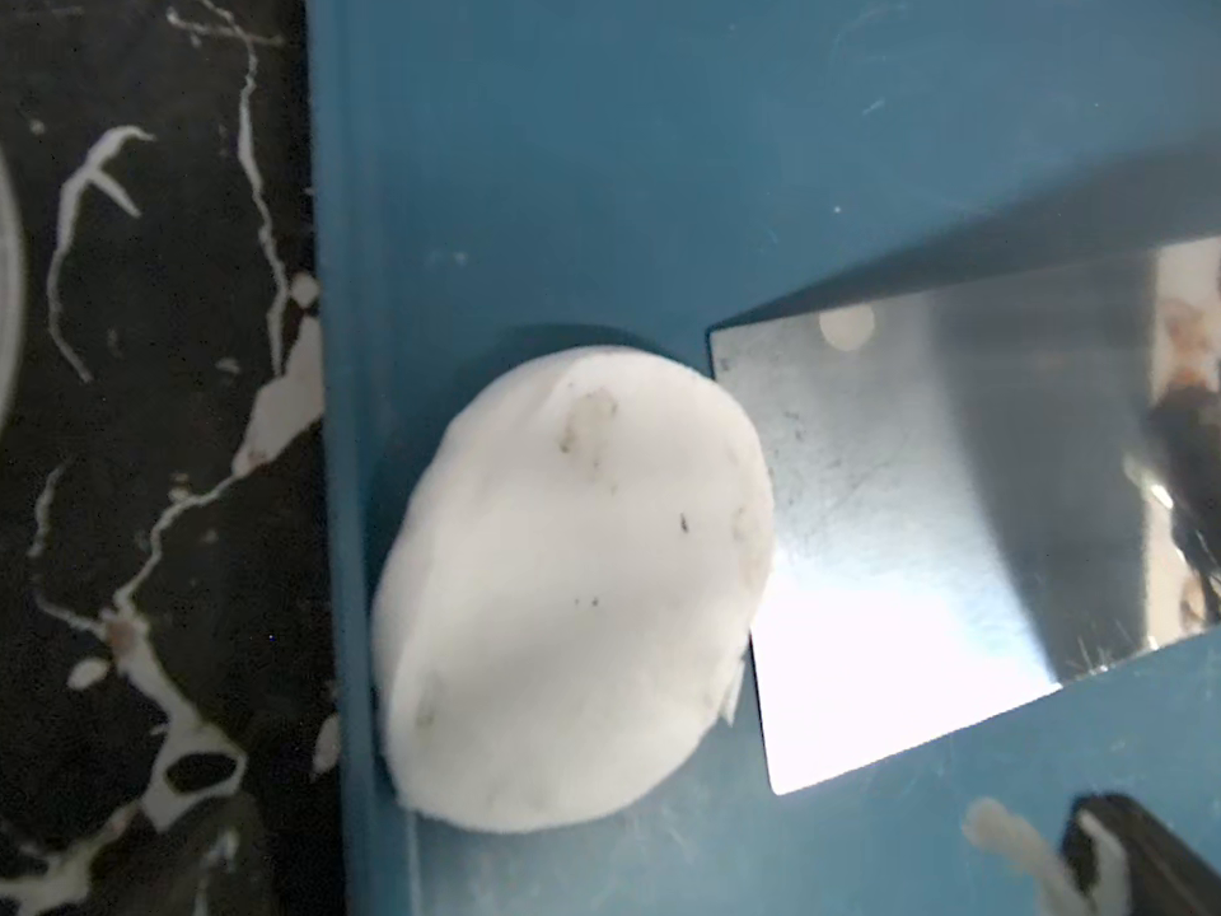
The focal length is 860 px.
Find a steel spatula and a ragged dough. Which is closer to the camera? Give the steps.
Steel spatula: at (1074, 458), depth: about 16.9 cm
Ragged dough: at (583, 554), depth: about 11.2 cm
Depths: 11.2 < 16.9
Answer: ragged dough
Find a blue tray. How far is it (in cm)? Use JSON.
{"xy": [752, 23], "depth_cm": 14.2}
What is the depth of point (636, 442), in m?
0.12
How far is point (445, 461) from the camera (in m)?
0.11
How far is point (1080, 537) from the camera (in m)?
0.17
